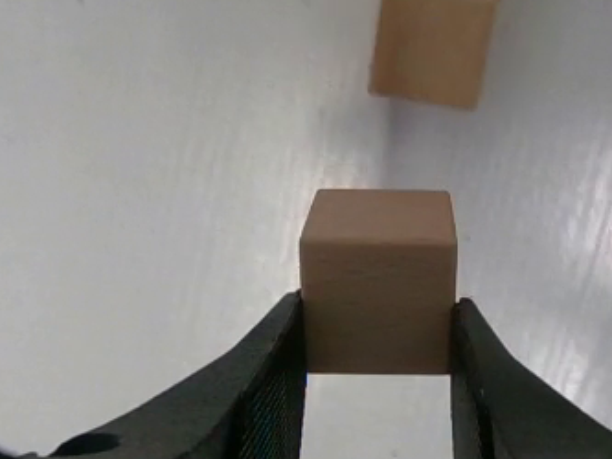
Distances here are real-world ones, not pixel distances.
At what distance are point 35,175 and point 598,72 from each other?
17.2 cm

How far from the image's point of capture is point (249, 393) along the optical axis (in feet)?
0.31

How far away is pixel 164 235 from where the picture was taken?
0.761 ft

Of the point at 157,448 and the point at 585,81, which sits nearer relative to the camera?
the point at 157,448

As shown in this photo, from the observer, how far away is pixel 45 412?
25.9 centimetres

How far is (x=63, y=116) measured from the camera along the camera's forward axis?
227 millimetres

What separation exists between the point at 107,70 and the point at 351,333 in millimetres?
122

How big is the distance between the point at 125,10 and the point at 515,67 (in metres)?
0.11

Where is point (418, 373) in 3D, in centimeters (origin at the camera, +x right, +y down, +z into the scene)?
(2.3, 3.0, 14.6)

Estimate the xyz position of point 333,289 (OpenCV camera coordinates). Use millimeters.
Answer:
(6, 12, 141)

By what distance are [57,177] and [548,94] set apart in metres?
0.15

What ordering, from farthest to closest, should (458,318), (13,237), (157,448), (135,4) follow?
(13,237) > (135,4) > (458,318) > (157,448)

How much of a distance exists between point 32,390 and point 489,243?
0.531 feet

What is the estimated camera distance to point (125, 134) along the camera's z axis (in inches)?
8.86

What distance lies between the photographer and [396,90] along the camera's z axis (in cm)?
19.1

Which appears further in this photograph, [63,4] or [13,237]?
[13,237]

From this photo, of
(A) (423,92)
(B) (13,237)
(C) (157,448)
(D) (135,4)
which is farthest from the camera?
(B) (13,237)

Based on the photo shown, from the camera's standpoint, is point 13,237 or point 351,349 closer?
point 351,349

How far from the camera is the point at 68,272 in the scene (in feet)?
0.79

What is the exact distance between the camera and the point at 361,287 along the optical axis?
0.459 ft

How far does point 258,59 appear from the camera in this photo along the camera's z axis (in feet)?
0.69

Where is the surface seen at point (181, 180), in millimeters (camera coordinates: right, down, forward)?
(-37, -15, 226)

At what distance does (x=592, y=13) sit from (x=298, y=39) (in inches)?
3.25
